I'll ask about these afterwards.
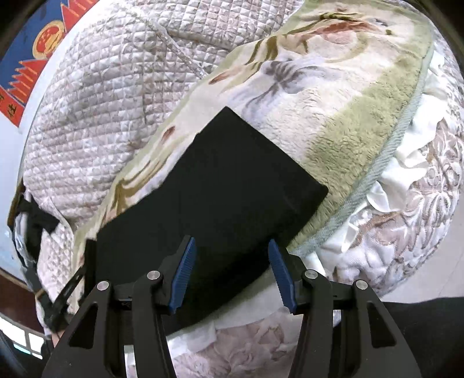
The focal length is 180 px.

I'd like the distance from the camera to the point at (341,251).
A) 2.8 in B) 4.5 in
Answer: B)
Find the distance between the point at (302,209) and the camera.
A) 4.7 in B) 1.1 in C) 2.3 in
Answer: A)
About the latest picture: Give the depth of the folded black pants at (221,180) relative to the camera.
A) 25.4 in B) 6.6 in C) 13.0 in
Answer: B)
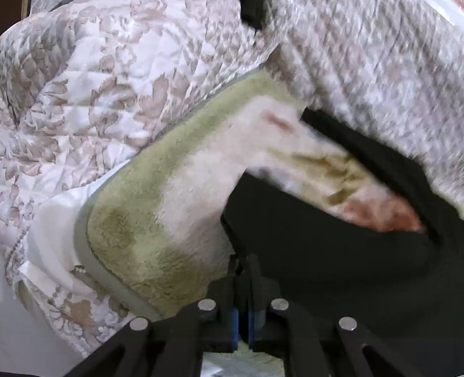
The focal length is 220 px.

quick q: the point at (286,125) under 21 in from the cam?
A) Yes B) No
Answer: A)
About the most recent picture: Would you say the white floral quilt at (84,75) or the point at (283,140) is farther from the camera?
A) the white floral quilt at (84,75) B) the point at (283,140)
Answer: B)
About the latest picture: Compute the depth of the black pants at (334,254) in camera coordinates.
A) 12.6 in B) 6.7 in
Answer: B)
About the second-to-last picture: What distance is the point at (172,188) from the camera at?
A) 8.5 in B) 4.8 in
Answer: A)
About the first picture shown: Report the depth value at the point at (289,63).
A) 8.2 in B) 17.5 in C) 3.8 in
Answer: A)
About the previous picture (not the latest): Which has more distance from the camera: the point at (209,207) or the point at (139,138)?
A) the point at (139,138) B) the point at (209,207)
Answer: A)
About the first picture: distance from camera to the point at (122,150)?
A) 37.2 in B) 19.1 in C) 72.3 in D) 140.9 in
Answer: B)
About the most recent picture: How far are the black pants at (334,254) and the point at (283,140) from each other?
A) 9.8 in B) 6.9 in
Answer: B)
